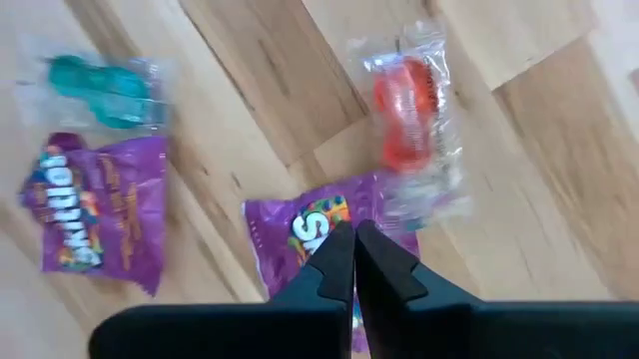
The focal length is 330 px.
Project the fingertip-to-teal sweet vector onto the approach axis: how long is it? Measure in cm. 5.1 centimeters
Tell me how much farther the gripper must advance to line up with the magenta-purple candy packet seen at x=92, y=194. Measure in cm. 4.1 centimeters
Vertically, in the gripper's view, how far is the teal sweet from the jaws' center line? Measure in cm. up: 4.5 centimeters
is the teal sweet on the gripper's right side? no
